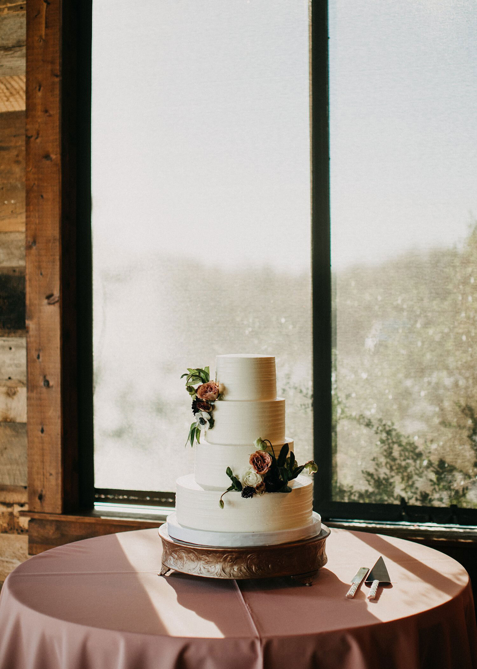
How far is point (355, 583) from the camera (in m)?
1.365
